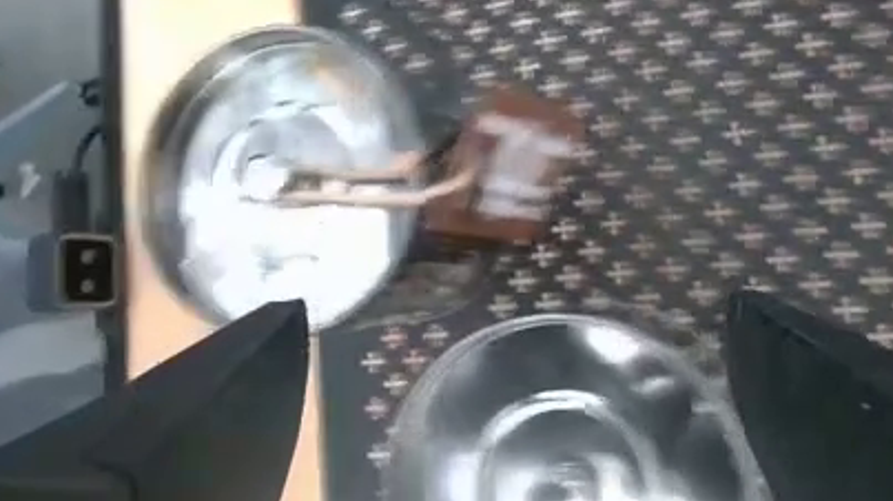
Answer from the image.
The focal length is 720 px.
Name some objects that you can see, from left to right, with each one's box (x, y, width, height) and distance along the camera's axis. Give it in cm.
metal bowl: [142, 27, 281, 303]; 18.0 cm
brown tea bag packet: [423, 89, 160, 155]; 17.2 cm

